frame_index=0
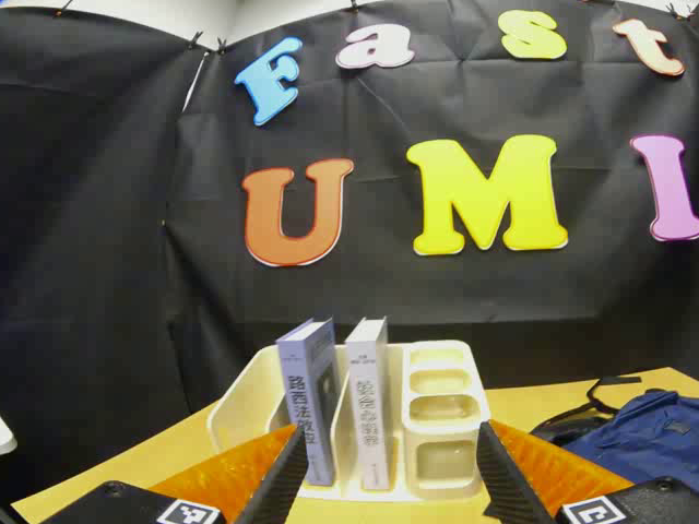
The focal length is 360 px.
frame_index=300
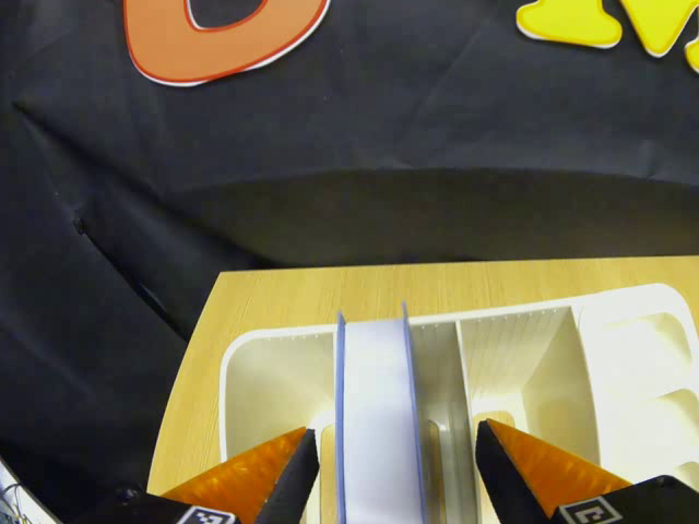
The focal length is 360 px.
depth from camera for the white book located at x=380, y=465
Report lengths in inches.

The camera is 4.3 inches from the white book located at x=380, y=465.

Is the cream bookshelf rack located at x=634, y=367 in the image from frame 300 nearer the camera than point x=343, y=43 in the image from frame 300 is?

Yes

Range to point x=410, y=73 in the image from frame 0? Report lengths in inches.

About 31.3 inches.

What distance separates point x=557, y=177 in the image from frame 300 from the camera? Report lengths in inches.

I'd say 13.3 inches.

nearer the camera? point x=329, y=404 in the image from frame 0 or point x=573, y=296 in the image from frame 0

The closer one is point x=329, y=404 in the image from frame 0.

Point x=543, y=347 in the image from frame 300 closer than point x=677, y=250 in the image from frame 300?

Yes

